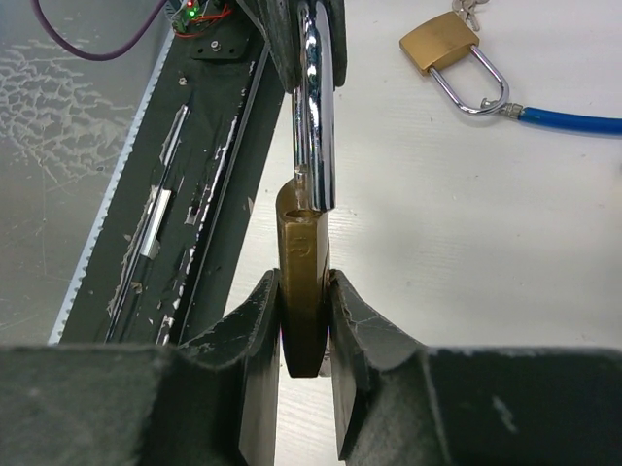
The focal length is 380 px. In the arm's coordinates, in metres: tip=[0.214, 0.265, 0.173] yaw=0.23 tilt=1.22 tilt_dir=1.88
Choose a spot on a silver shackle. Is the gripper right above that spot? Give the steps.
Silver shackle: pixel (312, 99)
Where the gripper would land: (306, 277)
Gap right in the image ≈ 0.015 m
Gap up in the image ≈ 0.041 m
Image right, in the arm's axes = (cos(yaw), sin(yaw)) = (cos(0.23), sin(0.23)) = (0.974, 0.228)
Image up, in the arm's axes = (-sin(yaw), cos(yaw)) = (-0.228, 0.974)
Move = gap right · image right + gap up · image up = 0.015 · (0.974, 0.228) + 0.041 · (-0.228, 0.974) = (0.005, 0.043) m
New position = tip + move = (0.214, 0.265) + (0.005, 0.043) = (0.219, 0.308) m
Distance to move = √(0.005² + 0.043²) = 0.043 m
Lined up (within 0.02 m)? 0.043 ≥ 0.02, so no
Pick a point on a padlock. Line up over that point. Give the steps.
Padlock: pixel (443, 39)
Where the gripper would land: (306, 277)
Gap right in the image ≈ 0.094 m
Gap up in the image ≈ 0.243 m
Image right, in the arm's axes = (cos(yaw), sin(yaw)) = (cos(0.23), sin(0.23)) = (0.974, 0.228)
Image up, in the arm's axes = (-sin(yaw), cos(yaw)) = (-0.228, 0.974)
Move = gap right · image right + gap up · image up = 0.094 · (0.974, 0.228) + 0.243 · (-0.228, 0.974) = (0.036, 0.258) m
New position = tip + move = (0.214, 0.265) + (0.036, 0.258) = (0.250, 0.523) m
Distance to move = √(0.036² + 0.258²) = 0.260 m
Lined up before the move (within 0.02 m)? 0.260 ≥ 0.02, so no
